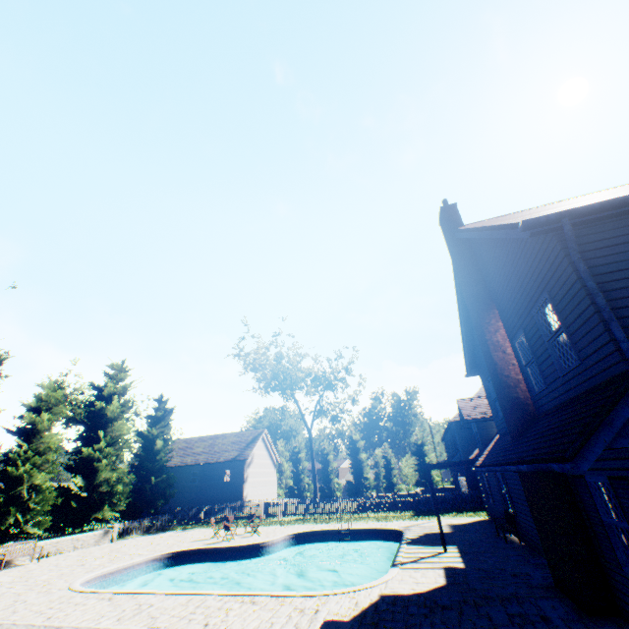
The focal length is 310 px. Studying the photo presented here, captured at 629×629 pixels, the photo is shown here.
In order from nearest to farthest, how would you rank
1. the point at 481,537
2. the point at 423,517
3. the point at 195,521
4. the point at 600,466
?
the point at 600,466 < the point at 481,537 < the point at 423,517 < the point at 195,521

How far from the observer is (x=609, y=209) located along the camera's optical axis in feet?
18.2

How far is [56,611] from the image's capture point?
912cm

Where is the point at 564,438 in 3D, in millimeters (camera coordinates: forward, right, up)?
(5023, 3995, -1986)

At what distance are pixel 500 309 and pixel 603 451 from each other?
4824 millimetres

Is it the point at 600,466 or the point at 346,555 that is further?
the point at 346,555

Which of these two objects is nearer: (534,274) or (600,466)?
(600,466)

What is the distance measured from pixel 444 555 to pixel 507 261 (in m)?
11.1

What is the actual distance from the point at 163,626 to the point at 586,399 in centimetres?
1060

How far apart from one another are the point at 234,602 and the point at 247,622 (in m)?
1.62

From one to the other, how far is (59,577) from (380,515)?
20794 mm

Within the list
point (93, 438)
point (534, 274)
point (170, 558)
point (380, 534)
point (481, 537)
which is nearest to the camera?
point (534, 274)

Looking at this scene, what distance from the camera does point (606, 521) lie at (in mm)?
6285

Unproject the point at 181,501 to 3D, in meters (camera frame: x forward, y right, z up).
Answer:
(41.88, -17.73, -24.93)

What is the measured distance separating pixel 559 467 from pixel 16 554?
2446 cm

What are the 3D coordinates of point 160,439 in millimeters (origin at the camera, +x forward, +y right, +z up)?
(32312, -15803, -12875)

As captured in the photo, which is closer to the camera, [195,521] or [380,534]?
[380,534]

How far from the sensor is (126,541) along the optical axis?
21797 mm

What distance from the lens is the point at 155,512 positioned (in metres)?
29.5

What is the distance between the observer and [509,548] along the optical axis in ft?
40.0

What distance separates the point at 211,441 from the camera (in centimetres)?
4797

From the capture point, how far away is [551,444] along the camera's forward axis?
5402 millimetres

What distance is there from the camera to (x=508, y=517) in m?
14.2
